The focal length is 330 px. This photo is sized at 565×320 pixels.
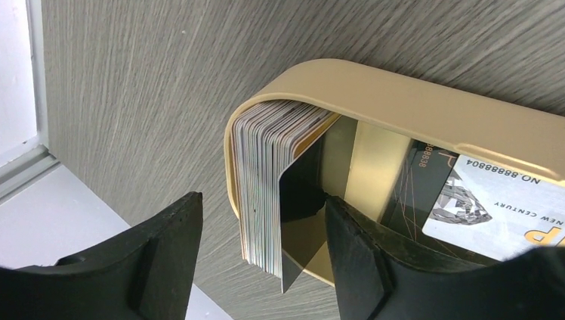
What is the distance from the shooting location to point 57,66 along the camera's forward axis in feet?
0.827

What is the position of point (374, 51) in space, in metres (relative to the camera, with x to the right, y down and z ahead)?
(0.037, -0.043, 0.132)

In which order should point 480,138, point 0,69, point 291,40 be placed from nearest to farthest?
point 480,138, point 291,40, point 0,69

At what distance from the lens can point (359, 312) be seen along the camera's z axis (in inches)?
3.59

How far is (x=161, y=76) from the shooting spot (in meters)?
0.200

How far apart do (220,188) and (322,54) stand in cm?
13.7

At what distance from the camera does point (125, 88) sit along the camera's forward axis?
8.89 inches

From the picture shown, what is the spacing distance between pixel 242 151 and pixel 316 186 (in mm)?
41

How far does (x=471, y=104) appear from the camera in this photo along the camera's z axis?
11.0 cm

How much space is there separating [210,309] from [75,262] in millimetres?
449

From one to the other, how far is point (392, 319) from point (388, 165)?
95 mm

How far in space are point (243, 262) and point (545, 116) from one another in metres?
0.252

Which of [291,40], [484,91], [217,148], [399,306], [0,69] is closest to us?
[399,306]

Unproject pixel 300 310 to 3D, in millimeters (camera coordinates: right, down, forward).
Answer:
(16, 139, 303)

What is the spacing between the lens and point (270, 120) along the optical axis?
0.112 meters

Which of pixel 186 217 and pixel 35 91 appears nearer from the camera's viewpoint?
pixel 186 217

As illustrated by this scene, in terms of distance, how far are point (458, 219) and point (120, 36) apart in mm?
213

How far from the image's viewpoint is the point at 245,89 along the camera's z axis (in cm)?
17.5

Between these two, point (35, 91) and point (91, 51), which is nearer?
point (91, 51)

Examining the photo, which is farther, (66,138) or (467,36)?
(66,138)

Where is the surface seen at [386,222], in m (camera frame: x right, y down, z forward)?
(0.055, 0.033, 0.175)

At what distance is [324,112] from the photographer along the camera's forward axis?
0.382ft

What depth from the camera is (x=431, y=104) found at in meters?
0.108
